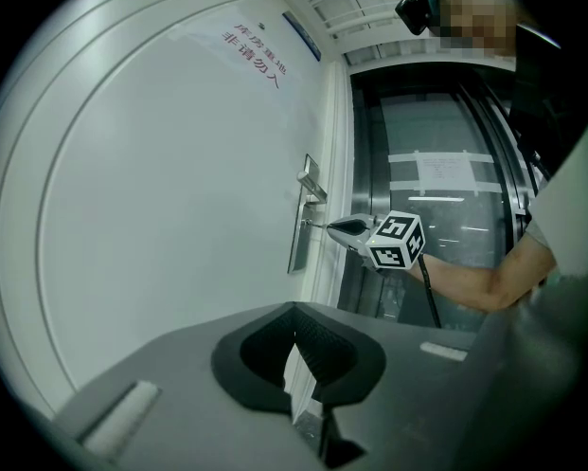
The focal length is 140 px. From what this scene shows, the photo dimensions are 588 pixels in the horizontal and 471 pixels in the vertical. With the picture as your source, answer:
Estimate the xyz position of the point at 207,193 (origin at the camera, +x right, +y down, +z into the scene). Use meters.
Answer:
(-0.127, -0.061, 0.188)

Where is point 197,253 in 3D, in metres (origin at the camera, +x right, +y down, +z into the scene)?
(-0.140, 0.026, 0.183)

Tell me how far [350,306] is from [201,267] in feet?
2.267

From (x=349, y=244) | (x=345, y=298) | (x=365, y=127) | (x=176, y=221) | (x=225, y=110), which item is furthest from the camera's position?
(x=365, y=127)

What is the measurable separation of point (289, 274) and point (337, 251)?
0.657 ft

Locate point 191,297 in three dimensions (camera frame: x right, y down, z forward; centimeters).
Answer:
(-15.1, 9.2, 17.6)

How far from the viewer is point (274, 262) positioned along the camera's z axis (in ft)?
1.018

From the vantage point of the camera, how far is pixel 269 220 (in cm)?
29.1

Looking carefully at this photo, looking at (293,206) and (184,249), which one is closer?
(184,249)

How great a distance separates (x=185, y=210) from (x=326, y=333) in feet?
0.689

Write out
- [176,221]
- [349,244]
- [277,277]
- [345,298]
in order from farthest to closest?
[345,298]
[277,277]
[349,244]
[176,221]

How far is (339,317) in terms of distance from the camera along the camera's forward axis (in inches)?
3.23

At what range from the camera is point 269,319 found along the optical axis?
81 millimetres

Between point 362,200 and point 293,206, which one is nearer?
point 293,206

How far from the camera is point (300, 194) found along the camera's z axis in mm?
366

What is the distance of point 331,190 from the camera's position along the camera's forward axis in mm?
444

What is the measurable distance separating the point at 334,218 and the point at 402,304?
0.580 m

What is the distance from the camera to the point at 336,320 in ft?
0.255

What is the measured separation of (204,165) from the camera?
0.582 ft

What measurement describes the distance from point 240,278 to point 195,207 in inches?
5.56

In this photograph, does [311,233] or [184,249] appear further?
[311,233]

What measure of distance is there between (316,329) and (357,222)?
269mm

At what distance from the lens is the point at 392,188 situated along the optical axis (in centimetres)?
67.4
